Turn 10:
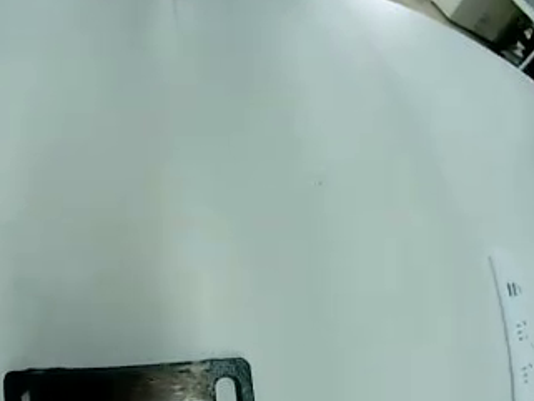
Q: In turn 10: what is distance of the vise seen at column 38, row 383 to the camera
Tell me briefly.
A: Depth: 10.9 cm.
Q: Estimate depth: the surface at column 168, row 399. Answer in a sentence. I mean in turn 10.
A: The surface at column 168, row 399 sits about 12.1 cm away.
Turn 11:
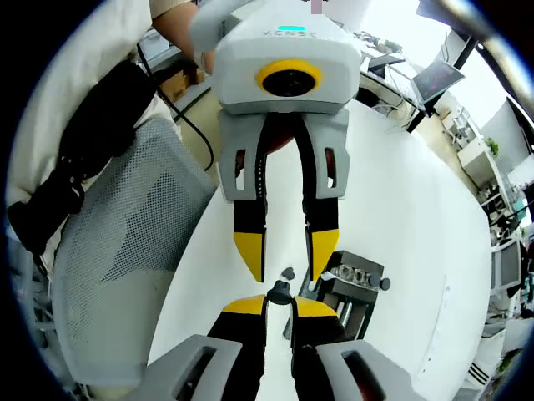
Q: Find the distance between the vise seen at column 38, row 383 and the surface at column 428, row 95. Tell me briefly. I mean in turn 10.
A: Around 44.4 cm.
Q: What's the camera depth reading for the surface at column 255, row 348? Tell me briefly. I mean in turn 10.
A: Somewhere near 18.2 cm.
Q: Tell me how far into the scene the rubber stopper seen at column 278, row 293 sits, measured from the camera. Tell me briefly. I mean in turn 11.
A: Close to 11.3 cm.
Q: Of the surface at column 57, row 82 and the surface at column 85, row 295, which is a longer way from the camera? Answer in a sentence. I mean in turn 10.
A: The surface at column 57, row 82 is further.
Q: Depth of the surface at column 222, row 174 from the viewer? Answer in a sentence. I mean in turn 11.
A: I'd estimate 10.6 cm.
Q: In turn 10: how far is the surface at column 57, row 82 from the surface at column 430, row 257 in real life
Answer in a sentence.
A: That's roughly 32.4 cm.
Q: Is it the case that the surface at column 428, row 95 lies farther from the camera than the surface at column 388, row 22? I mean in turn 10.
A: nope
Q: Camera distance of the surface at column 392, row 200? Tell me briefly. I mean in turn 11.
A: 31.5 cm, roughly.
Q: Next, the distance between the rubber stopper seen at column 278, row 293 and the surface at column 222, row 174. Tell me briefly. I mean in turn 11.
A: Just about 8.8 cm.
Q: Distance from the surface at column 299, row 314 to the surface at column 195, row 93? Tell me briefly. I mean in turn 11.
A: Approximately 181.0 cm.
